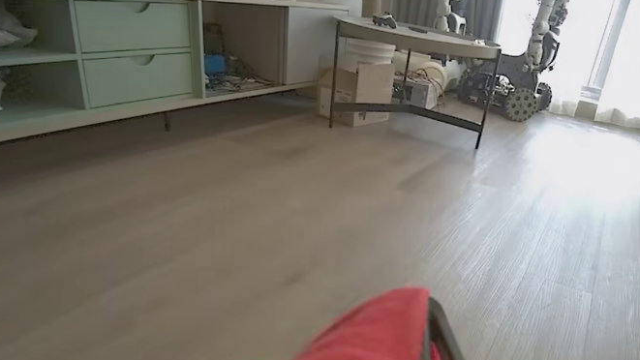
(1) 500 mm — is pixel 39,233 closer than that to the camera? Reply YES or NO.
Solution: NO
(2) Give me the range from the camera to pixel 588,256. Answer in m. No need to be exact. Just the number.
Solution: 1.34
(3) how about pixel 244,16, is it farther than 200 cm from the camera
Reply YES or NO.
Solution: YES
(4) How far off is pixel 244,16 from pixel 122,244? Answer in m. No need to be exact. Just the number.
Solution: 1.43
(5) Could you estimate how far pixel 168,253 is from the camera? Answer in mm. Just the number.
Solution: 1219
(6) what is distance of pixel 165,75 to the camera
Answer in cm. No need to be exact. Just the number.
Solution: 180
